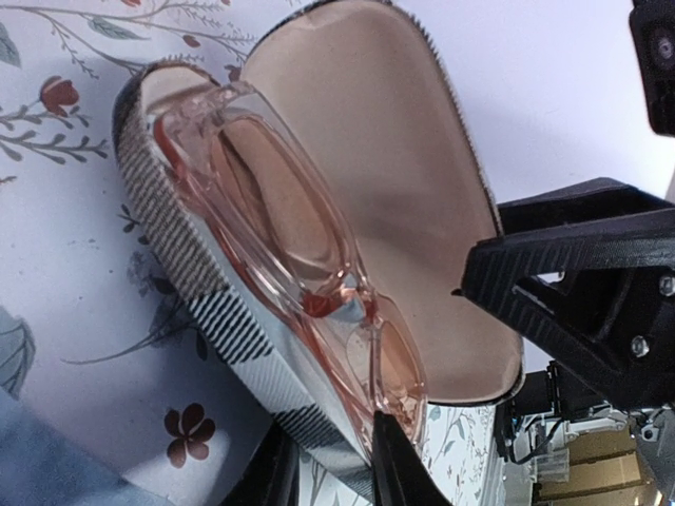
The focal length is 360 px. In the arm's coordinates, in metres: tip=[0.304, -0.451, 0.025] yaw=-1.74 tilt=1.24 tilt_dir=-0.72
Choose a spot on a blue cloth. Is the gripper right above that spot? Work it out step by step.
Blue cloth: at (64, 480)
Going straight down, the gripper lands at: (277, 428)
Offset right in the image ≈ -0.066 m
Offset up in the image ≈ -0.017 m
Image right, in the arm's axes = (cos(yaw), sin(yaw)) = (cos(-1.74), sin(-1.74)) = (-0.168, -0.986)
Image up, in the arm's axes = (-sin(yaw), cos(yaw)) = (0.986, -0.168)
Move = offset right × image right + offset up × image up = -0.066 × (-0.168, -0.986) + (-0.017) × (0.986, -0.168) = (-0.006, 0.068) m
New position = tip + move = (0.304, -0.451) + (-0.006, 0.068) = (0.298, -0.383) m
Distance to move = √((-0.006)² + 0.068²) = 0.068 m
Lined up (within 0.02 m)? 0.068 ≥ 0.02, so no
